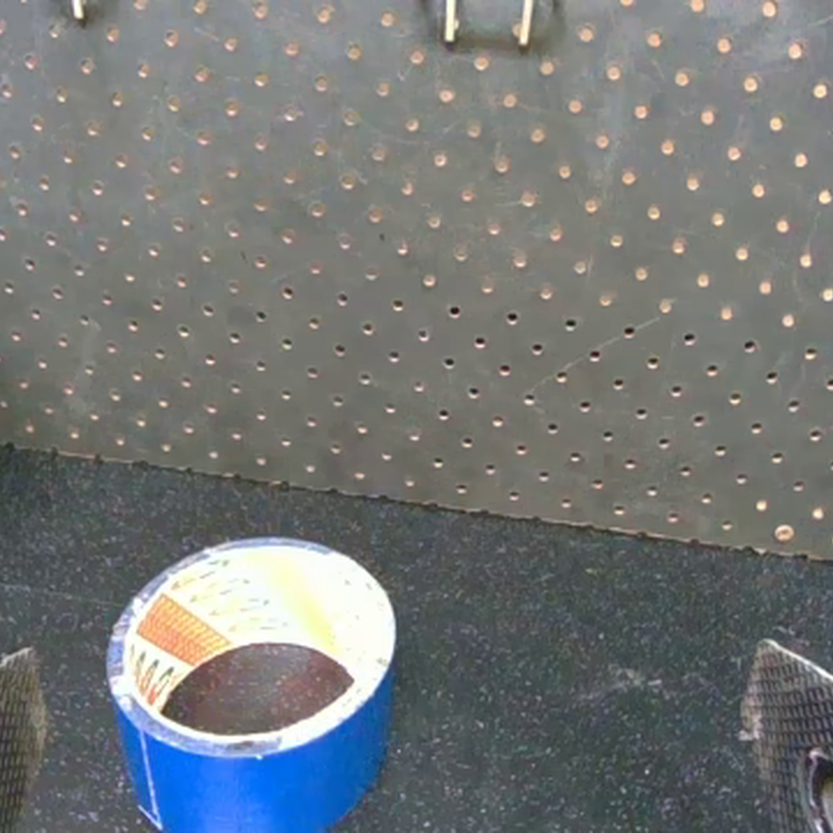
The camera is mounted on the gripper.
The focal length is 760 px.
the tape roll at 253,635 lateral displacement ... left 58 mm
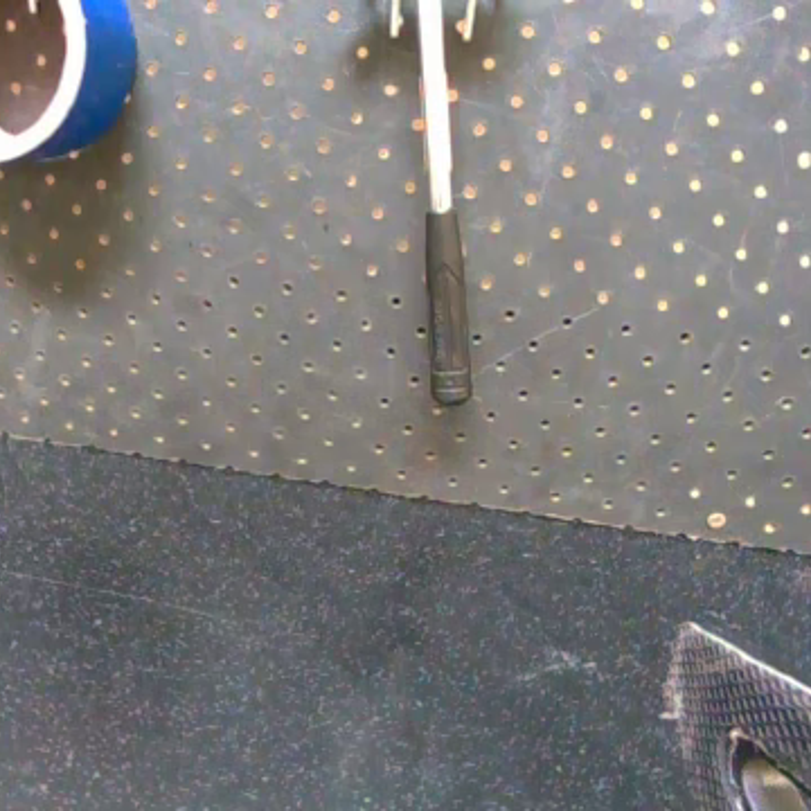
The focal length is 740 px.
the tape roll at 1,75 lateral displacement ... left 151 mm
